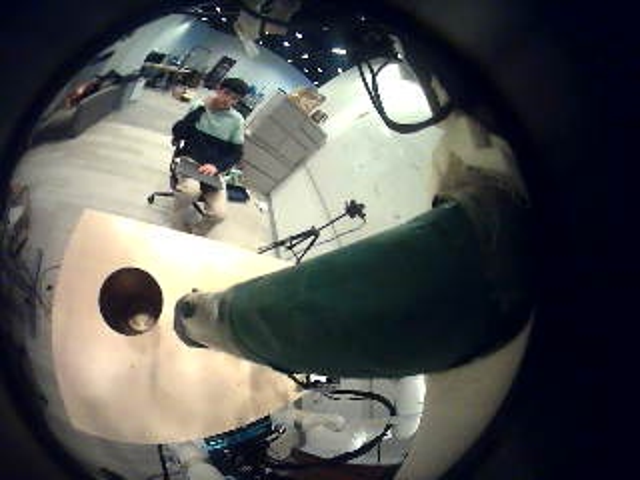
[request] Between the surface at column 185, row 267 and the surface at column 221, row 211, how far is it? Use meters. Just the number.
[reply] 0.58
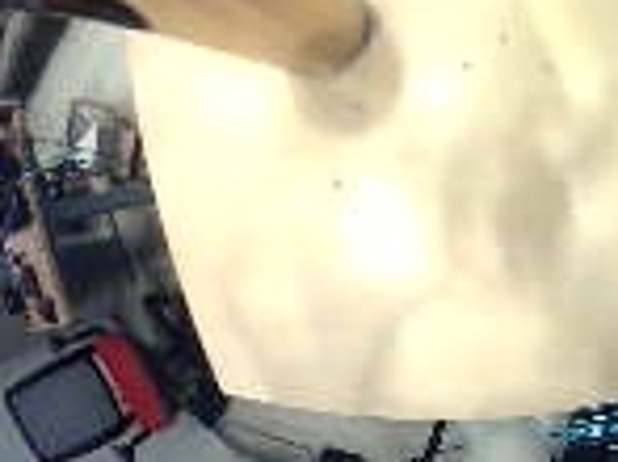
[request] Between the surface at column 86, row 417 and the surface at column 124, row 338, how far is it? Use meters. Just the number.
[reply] 0.51
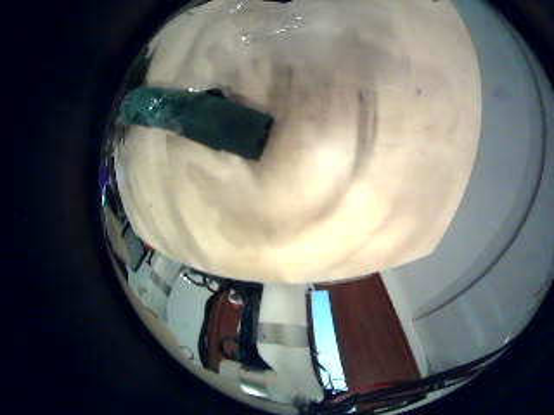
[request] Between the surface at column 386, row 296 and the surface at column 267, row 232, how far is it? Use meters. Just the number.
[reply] 1.42
